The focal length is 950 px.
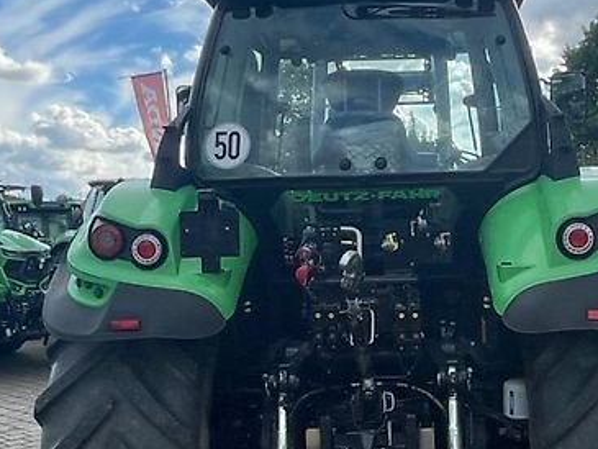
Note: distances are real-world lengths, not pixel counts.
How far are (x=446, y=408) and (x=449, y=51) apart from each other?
138 centimetres

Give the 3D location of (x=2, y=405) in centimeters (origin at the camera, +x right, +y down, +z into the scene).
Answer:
(-283, 174, 928)

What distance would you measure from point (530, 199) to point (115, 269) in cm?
144

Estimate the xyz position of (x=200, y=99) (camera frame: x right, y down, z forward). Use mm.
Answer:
(-365, -468, 3663)

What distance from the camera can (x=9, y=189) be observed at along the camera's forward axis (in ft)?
43.9

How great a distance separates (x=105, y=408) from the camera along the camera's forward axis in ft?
10.2

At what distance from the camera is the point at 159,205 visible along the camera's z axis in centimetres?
344

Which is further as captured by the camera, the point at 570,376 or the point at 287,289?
the point at 287,289

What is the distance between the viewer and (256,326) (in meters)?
3.77

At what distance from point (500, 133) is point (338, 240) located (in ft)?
2.50

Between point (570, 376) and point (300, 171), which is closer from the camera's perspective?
point (570, 376)

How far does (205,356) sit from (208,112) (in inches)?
37.8

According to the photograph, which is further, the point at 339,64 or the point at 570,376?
the point at 339,64

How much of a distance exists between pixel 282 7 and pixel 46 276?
8350 millimetres

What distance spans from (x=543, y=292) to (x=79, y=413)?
1541 mm

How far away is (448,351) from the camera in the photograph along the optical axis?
3.28 m

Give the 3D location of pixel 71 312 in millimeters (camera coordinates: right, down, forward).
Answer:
(-749, 293, 3208)

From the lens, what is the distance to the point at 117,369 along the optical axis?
318cm

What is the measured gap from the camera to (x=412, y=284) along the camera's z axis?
3.27 m

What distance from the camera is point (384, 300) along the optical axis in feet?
10.6

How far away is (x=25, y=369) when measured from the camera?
1168 cm
